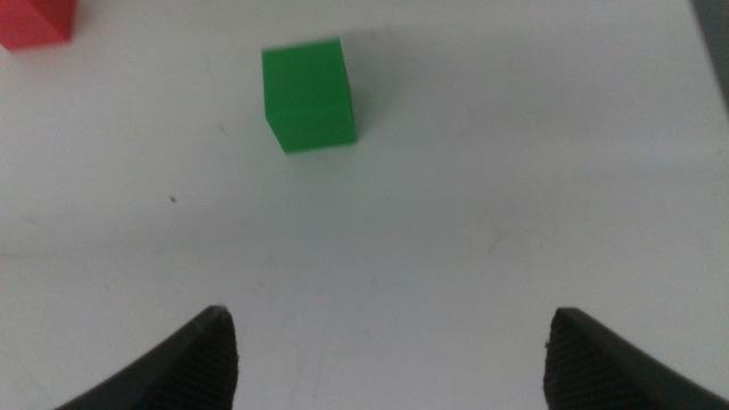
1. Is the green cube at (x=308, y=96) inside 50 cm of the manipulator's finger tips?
Yes
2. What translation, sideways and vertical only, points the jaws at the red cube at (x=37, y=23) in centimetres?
25.3 cm left and 6.4 cm up
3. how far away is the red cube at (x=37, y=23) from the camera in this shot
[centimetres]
38.5 cm
